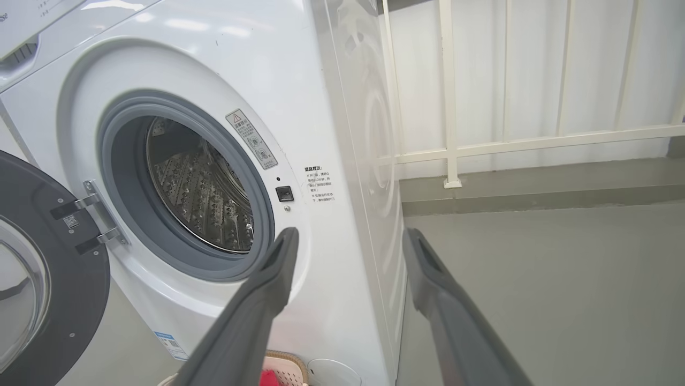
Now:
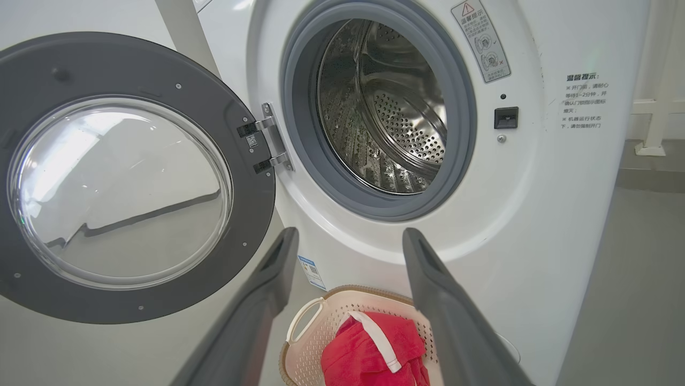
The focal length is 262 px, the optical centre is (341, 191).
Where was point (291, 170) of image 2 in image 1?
[127, 244]
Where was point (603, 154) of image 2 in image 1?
[341, 218]
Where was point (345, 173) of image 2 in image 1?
[191, 239]
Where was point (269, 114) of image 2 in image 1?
[93, 192]
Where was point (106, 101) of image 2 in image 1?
out of view
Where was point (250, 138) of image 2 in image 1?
[69, 219]
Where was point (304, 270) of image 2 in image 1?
[165, 345]
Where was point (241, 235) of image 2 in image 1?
[66, 328]
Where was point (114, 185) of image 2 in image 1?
out of view
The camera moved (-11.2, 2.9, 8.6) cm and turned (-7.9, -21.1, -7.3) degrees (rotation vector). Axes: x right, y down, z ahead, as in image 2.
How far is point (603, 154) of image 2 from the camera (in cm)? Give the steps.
Match in image 1: (341, 218)
Lens distortion: too large to triangulate
Depth ≈ 21.9 cm
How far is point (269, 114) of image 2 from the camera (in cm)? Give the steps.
Match in image 1: (93, 192)
Lens distortion: too large to triangulate
Depth ≈ 49.9 cm
